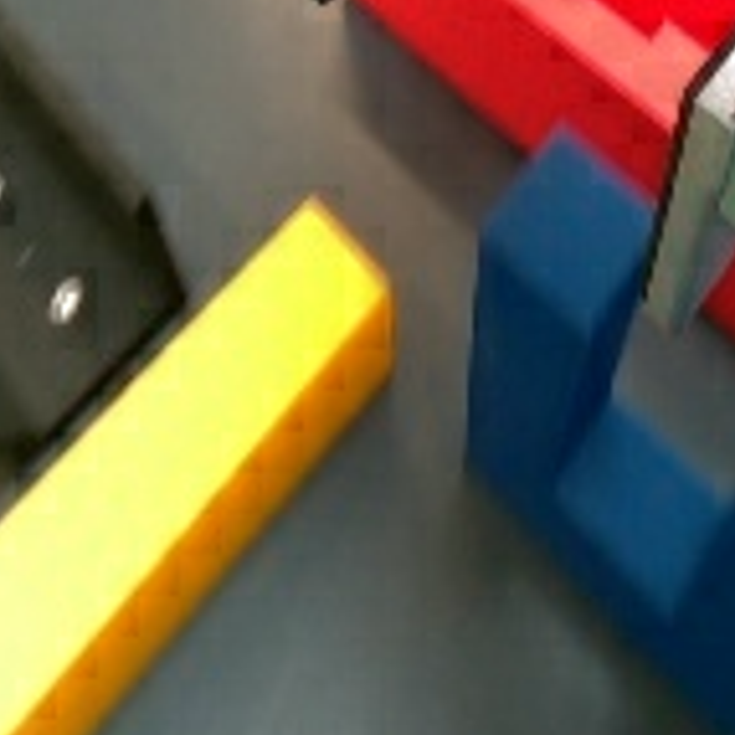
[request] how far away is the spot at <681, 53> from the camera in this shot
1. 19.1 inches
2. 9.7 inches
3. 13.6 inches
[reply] 2.
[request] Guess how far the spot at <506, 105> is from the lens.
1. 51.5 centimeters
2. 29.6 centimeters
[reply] 2.
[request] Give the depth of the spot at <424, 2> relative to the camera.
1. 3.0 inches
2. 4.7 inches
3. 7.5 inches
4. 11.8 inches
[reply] 4.
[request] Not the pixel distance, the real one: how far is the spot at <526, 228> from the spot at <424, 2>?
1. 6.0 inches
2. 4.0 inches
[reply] 1.
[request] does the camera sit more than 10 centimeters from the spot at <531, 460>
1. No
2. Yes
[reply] 2.
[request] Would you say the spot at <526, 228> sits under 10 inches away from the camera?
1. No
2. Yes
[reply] 2.
